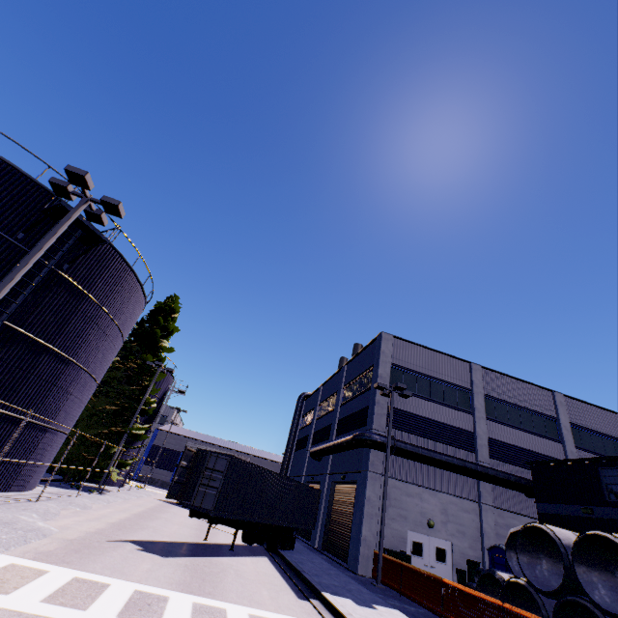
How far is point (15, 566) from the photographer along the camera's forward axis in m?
6.98

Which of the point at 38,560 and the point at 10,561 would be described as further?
the point at 38,560

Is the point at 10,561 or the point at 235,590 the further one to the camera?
the point at 235,590

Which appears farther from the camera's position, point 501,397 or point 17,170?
point 501,397

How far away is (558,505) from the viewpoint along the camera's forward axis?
1717 cm

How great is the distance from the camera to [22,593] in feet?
19.3

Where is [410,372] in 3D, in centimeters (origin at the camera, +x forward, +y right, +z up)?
(2361, 778, -483)

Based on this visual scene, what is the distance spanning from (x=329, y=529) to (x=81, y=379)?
19764mm

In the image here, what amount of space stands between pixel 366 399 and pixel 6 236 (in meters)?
22.5

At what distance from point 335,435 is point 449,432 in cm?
969

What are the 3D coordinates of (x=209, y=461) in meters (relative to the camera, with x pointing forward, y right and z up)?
(14.16, -4.58, -6.97)

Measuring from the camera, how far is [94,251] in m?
16.5

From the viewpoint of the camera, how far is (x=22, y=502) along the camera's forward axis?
1298 centimetres

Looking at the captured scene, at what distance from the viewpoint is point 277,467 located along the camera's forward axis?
60438 millimetres

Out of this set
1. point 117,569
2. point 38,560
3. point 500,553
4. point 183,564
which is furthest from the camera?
point 500,553

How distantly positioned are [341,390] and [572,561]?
2074 centimetres

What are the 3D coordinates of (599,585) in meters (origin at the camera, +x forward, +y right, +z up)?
(9.36, 8.79, -8.38)

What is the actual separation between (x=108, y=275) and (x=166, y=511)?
18327 millimetres

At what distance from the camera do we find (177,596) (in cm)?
768

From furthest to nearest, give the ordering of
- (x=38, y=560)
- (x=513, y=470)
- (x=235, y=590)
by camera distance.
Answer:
(x=513, y=470), (x=235, y=590), (x=38, y=560)

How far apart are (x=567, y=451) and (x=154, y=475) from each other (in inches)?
2332

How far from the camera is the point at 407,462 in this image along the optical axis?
66.5ft

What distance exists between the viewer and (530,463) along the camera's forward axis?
19.3 meters
